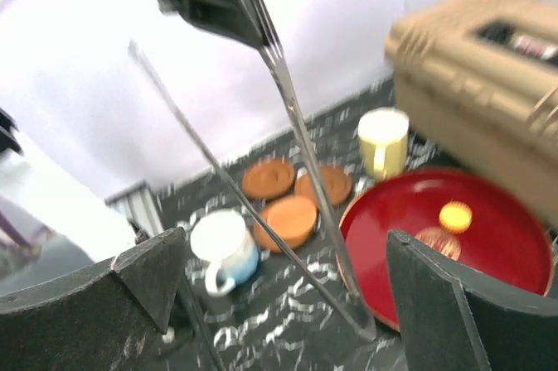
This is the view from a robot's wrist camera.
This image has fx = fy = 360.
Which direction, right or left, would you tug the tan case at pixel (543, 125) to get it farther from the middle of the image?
right
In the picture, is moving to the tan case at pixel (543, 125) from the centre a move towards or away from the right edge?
towards
